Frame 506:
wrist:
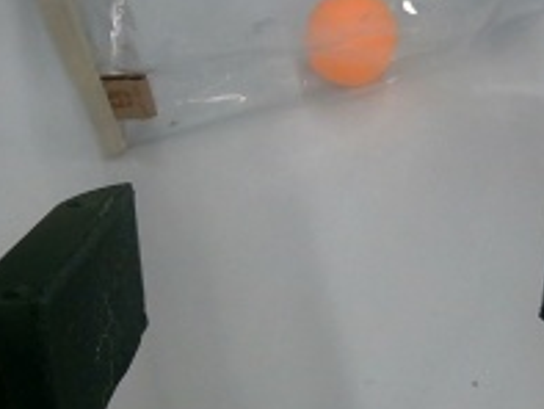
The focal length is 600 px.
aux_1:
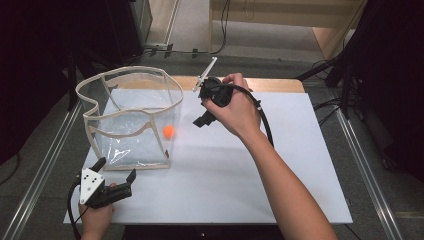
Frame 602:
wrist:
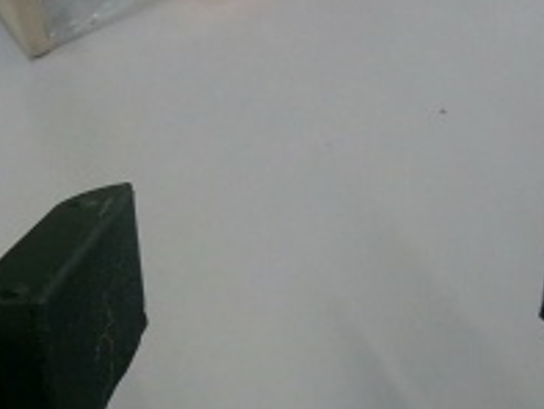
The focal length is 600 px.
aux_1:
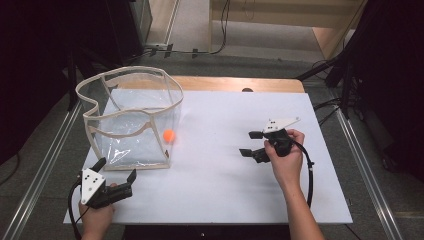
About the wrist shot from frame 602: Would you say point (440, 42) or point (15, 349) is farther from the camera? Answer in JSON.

{"answer": "point (440, 42)"}

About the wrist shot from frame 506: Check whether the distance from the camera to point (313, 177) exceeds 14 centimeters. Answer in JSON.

{"answer": true}

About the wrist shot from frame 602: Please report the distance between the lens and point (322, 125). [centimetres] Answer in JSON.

{"answer_cm": 24.3}

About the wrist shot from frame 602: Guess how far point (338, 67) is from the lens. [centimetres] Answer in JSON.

{"answer_cm": 26.2}

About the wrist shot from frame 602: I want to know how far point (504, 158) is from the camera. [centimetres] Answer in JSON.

{"answer_cm": 21.8}

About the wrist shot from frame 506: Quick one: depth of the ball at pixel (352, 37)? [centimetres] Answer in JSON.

{"answer_cm": 29.2}

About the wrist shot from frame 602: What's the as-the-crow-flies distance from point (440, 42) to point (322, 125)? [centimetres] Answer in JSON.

{"answer_cm": 6.8}

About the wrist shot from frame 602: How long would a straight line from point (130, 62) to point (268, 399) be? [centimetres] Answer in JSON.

{"answer_cm": 17.7}

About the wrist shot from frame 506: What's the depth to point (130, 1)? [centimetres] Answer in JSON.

{"answer_cm": 30.6}

